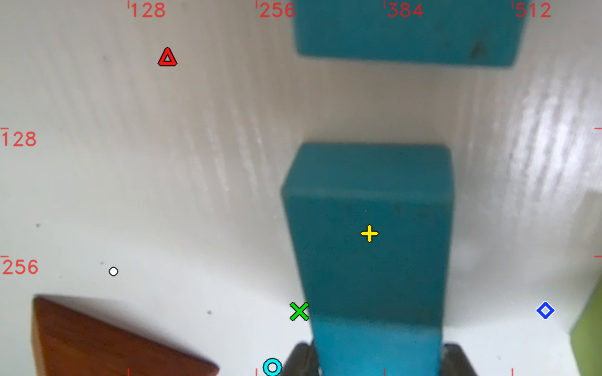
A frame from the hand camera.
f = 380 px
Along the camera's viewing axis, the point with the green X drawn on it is 111 millimeters out.
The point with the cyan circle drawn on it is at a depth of 135 millimeters.
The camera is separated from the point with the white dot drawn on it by 120 millimeters.
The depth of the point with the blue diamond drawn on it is 88 millimeters.
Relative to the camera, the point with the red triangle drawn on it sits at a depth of 72 millimeters.
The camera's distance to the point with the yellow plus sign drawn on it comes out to 67 millimeters.
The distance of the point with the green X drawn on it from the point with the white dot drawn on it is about 52 millimeters.
